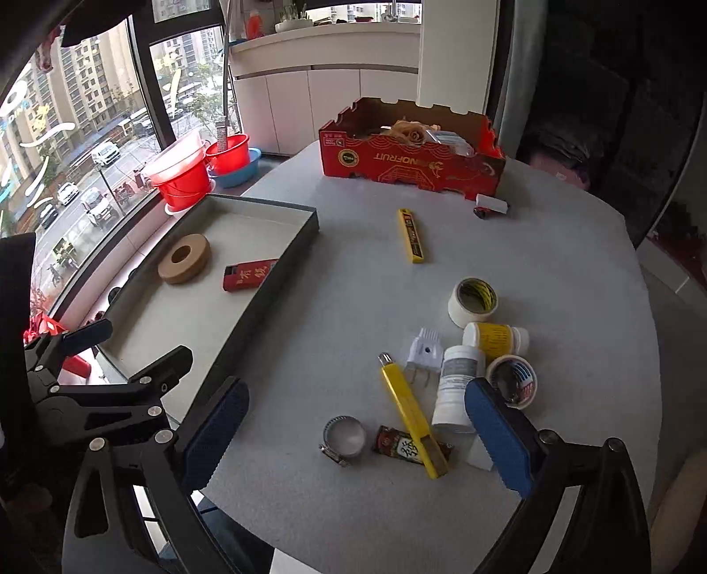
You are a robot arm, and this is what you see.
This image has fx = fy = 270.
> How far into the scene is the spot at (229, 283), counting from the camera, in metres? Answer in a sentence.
From the viewpoint of this photo, the spot at (229, 283) is 0.29 m away.
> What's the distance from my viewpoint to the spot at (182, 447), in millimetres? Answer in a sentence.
From where the picture was taken, the spot at (182, 447) is about 61 mm away.
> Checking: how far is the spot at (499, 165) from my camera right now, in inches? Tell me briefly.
The depth of the spot at (499, 165) is 13 in.
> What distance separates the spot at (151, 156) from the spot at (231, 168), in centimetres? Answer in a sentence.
The real-world distance between the spot at (151, 156) and the spot at (231, 168) is approximately 54 cm.
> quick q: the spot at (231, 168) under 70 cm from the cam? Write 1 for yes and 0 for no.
0
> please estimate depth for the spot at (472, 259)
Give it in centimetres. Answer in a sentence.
The z-distance from the camera to the spot at (472, 259) is 32 cm.
